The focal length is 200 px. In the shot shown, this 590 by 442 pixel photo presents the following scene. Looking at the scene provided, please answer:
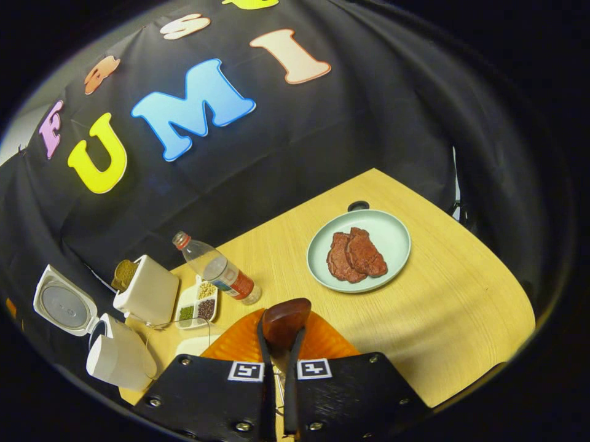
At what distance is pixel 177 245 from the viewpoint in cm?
29.7

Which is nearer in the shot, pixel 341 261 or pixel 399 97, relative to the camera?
pixel 341 261

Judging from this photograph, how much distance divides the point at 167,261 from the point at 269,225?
555 millimetres

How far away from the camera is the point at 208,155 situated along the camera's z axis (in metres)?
0.58

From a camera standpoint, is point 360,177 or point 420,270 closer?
point 420,270

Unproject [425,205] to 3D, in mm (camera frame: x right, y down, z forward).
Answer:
(289, -40, 369)

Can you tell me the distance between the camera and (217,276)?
331mm

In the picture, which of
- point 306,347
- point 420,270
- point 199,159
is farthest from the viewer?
point 199,159

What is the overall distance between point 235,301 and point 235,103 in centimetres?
65.0

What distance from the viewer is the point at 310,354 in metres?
0.08

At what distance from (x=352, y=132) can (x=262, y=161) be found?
1.089 feet

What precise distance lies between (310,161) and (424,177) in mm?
431

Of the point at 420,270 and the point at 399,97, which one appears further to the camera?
the point at 399,97

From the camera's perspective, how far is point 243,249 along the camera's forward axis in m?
0.58

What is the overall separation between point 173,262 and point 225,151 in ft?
1.98

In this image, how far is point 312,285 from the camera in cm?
36.6

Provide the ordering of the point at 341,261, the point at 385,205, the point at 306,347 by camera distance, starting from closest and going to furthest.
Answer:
1. the point at 306,347
2. the point at 341,261
3. the point at 385,205

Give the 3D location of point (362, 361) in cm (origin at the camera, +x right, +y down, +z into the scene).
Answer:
(3.2, 7.0, 6.3)

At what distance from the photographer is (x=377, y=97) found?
0.51 meters

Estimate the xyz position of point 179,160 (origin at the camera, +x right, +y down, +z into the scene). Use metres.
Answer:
(-0.386, -0.237, 0.567)

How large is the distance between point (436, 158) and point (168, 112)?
3.117 feet

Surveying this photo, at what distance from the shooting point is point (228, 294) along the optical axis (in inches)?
14.37

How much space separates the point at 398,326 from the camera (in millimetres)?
221
